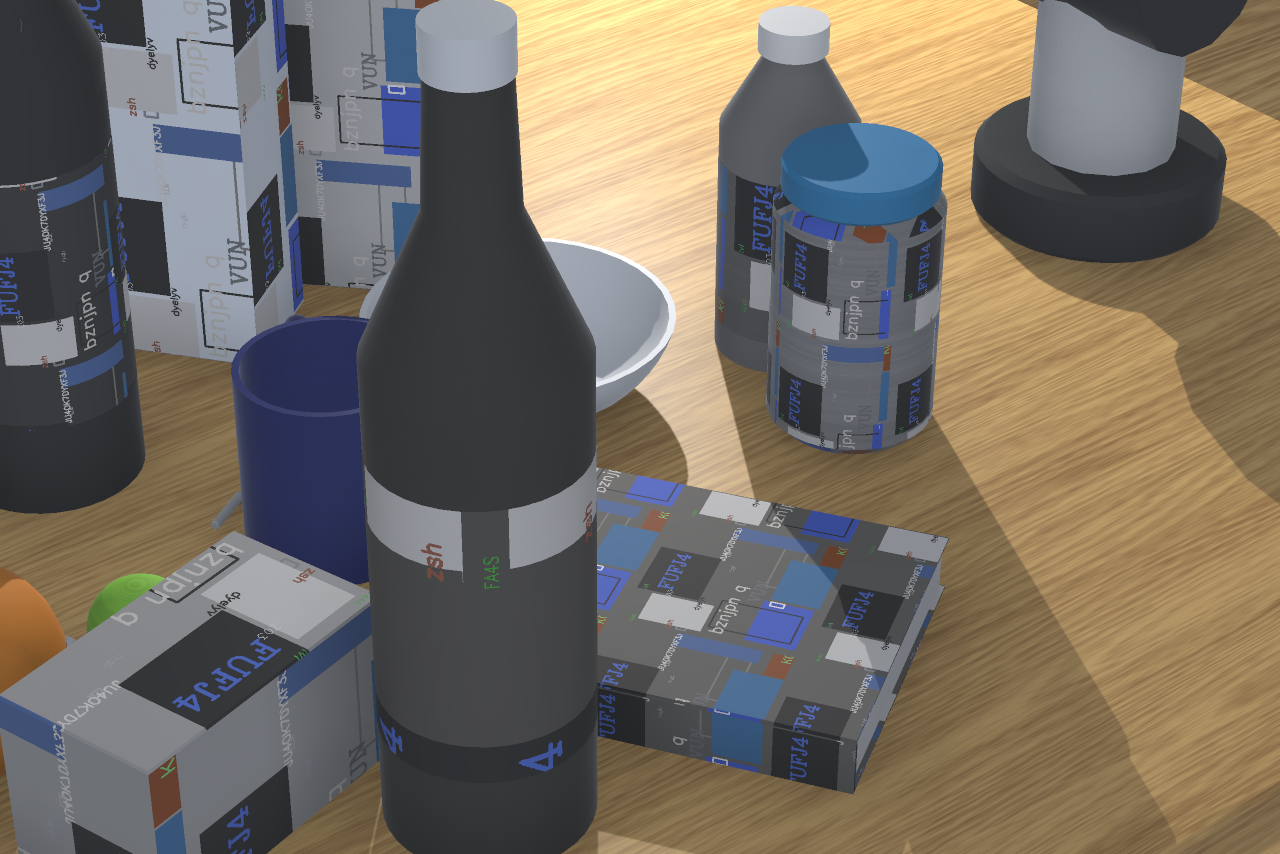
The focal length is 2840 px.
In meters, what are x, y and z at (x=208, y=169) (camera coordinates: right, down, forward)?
(-0.182, -0.108, 1.197)

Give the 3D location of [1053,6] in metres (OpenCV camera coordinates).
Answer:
(0.189, -0.192, 1.301)

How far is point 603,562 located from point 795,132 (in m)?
0.22

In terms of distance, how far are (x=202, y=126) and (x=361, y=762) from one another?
31.3 cm

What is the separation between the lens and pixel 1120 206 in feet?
4.29

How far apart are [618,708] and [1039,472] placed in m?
0.25

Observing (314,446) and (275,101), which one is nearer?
(314,446)

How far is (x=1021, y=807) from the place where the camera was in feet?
3.29

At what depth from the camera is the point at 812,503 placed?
1160mm

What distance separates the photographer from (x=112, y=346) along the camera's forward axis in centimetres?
113.2

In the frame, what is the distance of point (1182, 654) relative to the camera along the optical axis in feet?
3.53

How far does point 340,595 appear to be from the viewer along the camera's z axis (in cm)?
98.6

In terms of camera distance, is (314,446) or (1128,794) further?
(314,446)

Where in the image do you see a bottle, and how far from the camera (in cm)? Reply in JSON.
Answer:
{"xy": [480, 483], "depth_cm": 88.4}

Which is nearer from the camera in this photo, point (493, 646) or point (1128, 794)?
point (493, 646)

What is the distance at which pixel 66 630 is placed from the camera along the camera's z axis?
3.562ft

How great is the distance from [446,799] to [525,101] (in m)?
0.59

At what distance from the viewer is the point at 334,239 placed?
50.83 inches
